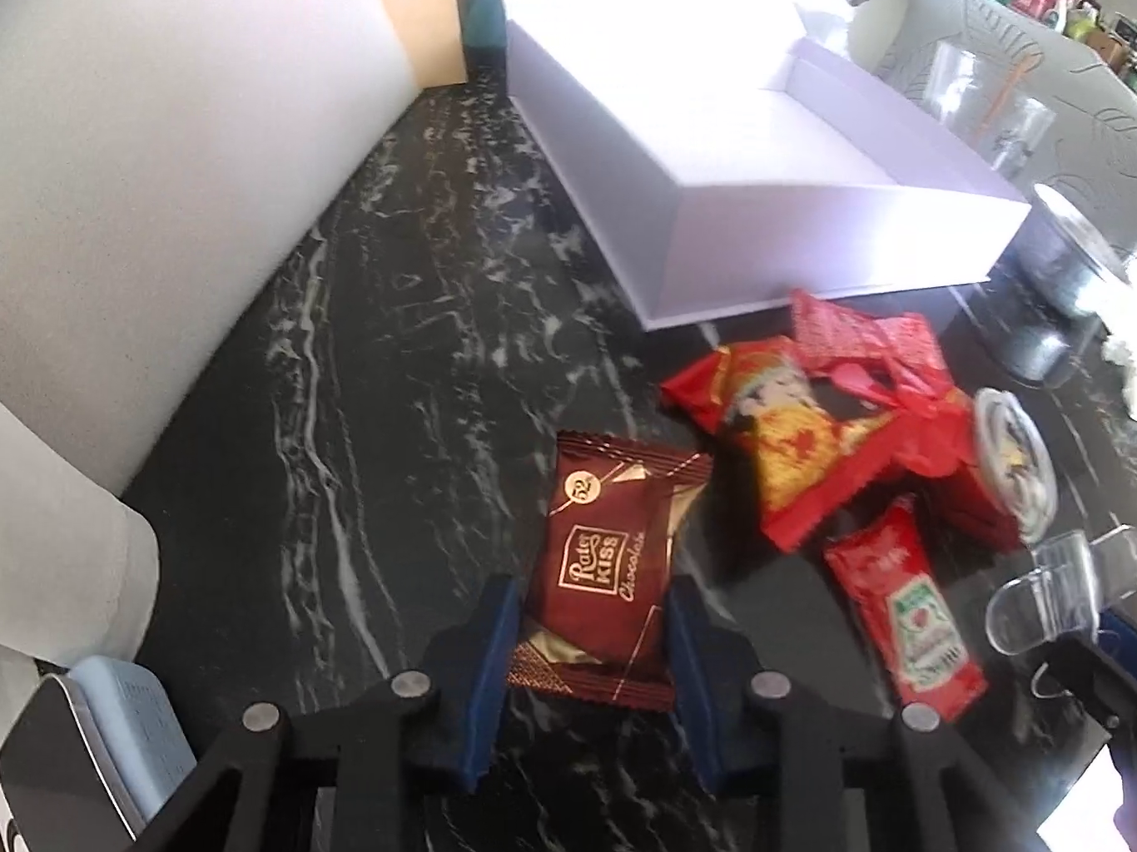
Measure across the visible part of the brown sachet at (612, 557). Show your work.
True size ≈ 6.6 cm
Edge pixels: (588, 699), (632, 441)
Size in pixels = √((632 − 588)² + (699 − 441)²) = 262 px
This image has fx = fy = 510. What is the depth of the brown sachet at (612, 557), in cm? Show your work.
Depth = focal length × true size ÷ size in pixels = 510 × 6.6 ÷ 262 = 12.8 cm
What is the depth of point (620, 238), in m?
0.177
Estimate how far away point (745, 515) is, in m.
0.145
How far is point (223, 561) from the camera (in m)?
0.126
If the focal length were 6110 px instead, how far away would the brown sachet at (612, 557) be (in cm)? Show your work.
Depth = focal length × true size ÷ size in pixels = 6110 × 6.6 ÷ 262 = 153.9 cm
